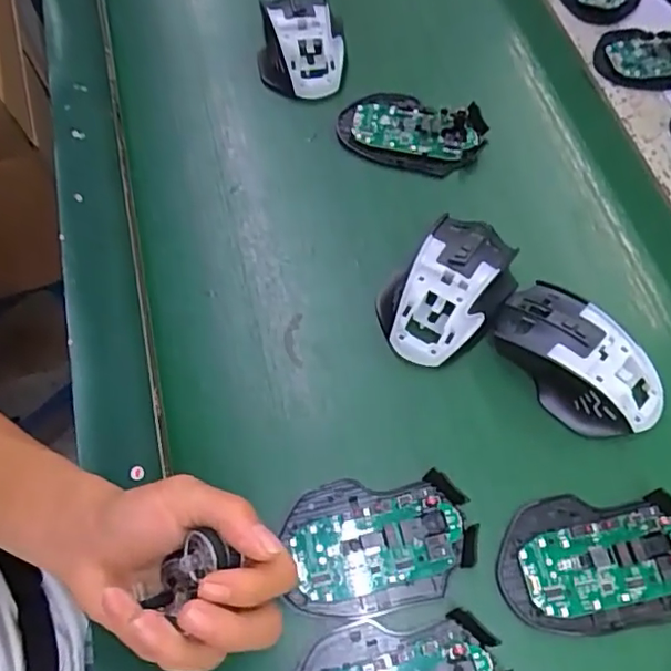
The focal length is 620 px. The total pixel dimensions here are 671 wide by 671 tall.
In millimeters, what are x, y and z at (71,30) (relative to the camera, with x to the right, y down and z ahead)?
(-225, -260, 531)

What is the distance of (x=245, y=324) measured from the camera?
1.396ft

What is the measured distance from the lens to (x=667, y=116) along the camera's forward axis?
1.724 ft

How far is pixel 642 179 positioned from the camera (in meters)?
0.495

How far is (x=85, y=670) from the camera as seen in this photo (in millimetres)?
443

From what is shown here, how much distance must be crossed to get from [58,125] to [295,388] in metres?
0.291

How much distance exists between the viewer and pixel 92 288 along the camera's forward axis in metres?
0.438

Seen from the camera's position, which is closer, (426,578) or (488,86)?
(426,578)

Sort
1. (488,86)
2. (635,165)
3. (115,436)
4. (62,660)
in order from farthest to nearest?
(488,86) > (635,165) > (62,660) > (115,436)

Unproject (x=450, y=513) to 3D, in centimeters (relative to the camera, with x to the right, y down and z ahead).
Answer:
(6.7, 10.4, 36.5)

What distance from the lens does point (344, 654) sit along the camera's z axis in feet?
1.113

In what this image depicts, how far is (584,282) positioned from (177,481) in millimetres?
322

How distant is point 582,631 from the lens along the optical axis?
34.5 cm

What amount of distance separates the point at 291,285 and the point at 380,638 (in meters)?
0.230

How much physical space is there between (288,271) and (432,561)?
0.214m

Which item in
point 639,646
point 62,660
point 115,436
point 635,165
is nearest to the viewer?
point 639,646

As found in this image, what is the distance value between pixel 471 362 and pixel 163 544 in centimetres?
22.9

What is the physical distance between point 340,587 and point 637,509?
17.9 centimetres

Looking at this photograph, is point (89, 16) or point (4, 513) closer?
point (4, 513)

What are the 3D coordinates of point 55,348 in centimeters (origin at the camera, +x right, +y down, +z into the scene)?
(-53.8, 2.4, 120.0)

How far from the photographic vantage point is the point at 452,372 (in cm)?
42.0

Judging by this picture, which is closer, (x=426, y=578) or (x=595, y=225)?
(x=426, y=578)

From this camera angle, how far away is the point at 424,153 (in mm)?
489
